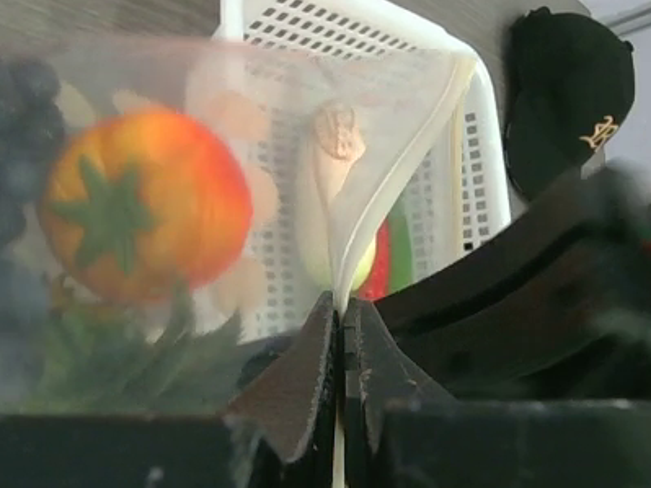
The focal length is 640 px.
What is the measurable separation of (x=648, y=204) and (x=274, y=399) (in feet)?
0.384

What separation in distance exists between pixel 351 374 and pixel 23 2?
35.9 centimetres

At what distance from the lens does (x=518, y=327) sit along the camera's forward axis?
0.142 meters

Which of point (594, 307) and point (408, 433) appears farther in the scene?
point (594, 307)

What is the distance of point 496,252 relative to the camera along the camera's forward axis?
0.163 meters

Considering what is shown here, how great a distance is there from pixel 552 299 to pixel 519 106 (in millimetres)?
644

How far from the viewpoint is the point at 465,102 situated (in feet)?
1.686

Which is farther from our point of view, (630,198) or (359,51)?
(359,51)

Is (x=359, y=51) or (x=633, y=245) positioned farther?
(x=359, y=51)

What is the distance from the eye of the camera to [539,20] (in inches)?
29.43

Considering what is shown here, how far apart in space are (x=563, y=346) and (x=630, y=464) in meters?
0.103

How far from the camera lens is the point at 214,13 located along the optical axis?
0.462 meters

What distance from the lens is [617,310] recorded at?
0.125 metres

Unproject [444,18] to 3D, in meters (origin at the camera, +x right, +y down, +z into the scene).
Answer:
(0.130, -0.245, 0.682)

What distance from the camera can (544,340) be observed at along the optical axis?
0.133 m

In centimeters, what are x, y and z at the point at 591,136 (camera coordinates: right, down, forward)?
(31.1, -12.6, 72.7)

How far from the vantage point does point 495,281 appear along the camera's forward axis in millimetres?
159

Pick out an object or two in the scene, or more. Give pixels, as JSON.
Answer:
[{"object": "zip-top bag", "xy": [0, 72]}, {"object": "fake food", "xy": [147, 206]}]
